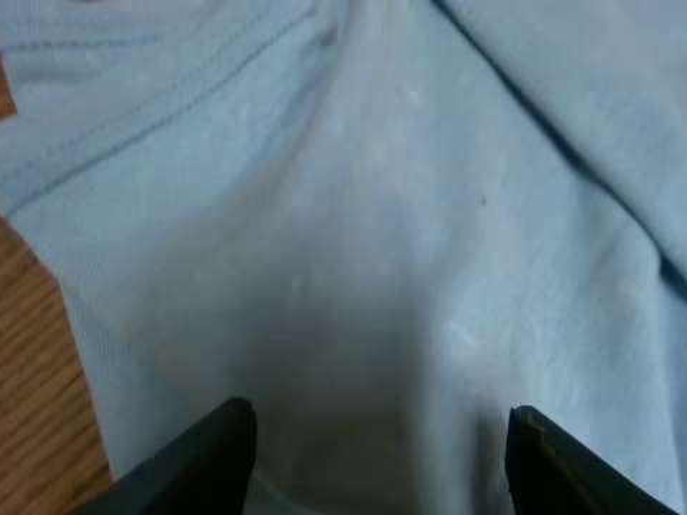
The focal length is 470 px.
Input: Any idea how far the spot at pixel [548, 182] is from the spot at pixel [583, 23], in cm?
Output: The distance is about 6.6cm.
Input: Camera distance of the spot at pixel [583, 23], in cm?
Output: It's roughly 16.1cm from the lens.
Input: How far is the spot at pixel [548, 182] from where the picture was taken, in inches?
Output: It's roughly 5.7in from the lens.
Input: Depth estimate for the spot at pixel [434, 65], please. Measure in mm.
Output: I'd say 151mm.
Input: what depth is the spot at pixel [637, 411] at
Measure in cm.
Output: It's about 13.0cm away.
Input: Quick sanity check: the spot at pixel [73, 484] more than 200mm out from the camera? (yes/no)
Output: No.
